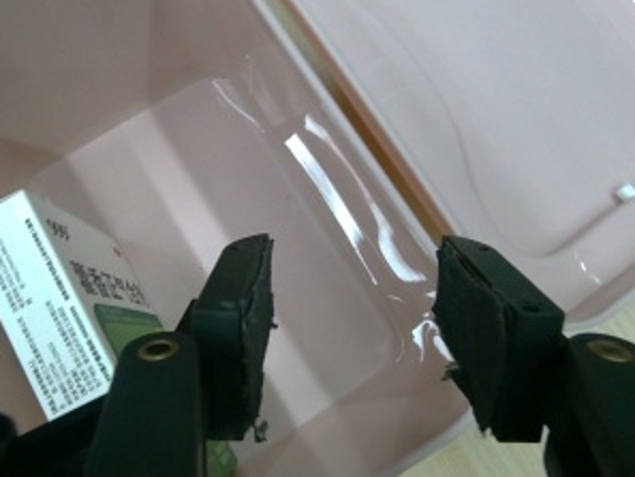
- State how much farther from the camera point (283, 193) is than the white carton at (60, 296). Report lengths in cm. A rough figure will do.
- 10 cm
